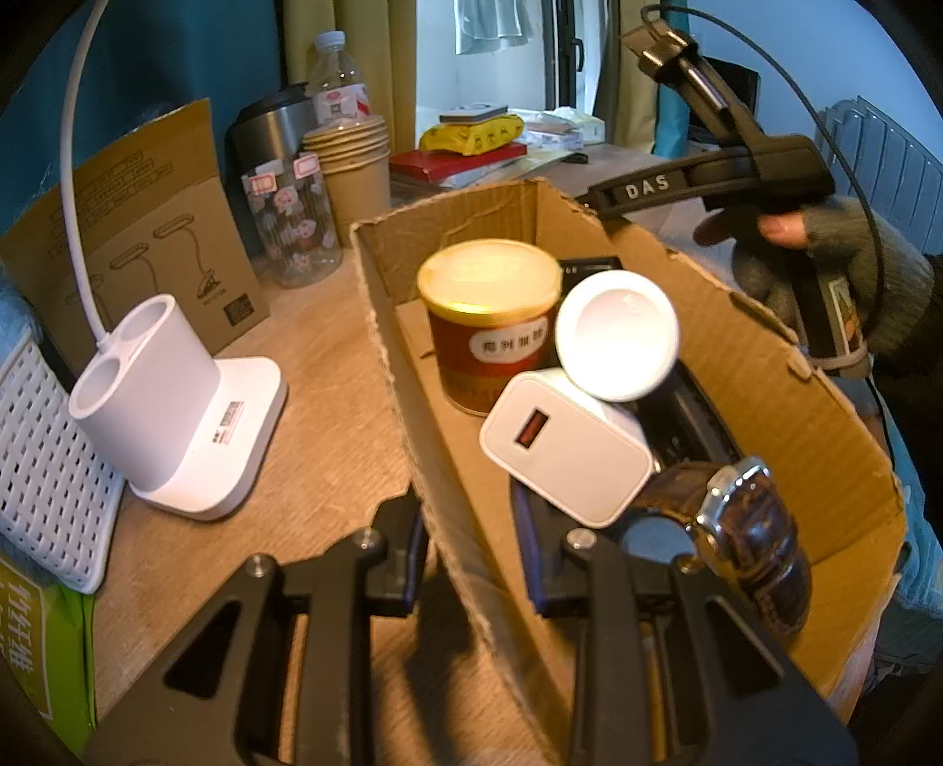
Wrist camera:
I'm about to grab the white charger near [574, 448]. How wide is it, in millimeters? 31
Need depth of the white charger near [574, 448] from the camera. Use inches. 3.7
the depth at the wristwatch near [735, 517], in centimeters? 5.8
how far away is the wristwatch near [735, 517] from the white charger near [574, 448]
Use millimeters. 47
